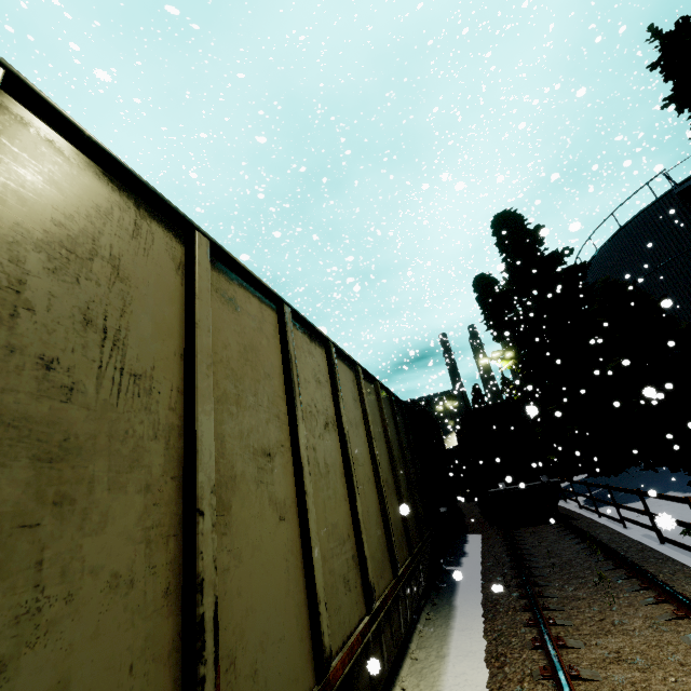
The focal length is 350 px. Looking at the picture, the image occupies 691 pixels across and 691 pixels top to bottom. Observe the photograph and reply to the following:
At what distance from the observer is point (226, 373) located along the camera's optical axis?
2.26 m

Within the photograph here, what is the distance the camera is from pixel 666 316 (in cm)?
1461

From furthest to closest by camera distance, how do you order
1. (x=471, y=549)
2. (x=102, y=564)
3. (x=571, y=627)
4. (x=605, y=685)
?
(x=471, y=549), (x=571, y=627), (x=605, y=685), (x=102, y=564)

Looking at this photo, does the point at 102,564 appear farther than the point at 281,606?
No

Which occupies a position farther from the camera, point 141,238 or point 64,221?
point 141,238

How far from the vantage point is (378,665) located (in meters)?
2.64

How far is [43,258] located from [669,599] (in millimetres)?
8910

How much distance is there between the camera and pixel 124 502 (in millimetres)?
1391

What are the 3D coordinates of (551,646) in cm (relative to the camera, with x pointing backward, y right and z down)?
(-458, 273, 399)

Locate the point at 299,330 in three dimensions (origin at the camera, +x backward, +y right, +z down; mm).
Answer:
(-3672, -488, -155)

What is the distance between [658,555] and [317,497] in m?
9.92

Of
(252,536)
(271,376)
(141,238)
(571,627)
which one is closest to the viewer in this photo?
(141,238)

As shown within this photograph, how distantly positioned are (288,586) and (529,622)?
5678 millimetres

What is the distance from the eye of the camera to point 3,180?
51.3 inches

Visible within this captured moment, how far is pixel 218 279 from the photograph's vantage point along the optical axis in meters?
2.49

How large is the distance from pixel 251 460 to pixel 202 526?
0.63 metres

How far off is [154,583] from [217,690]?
0.54m

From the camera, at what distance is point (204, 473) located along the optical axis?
1729 mm

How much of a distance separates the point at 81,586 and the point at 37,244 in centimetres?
127

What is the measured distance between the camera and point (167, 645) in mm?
1394

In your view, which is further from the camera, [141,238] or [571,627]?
[571,627]

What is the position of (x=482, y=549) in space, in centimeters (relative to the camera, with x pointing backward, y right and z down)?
(-1190, 470, 701)

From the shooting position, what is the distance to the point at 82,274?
150cm
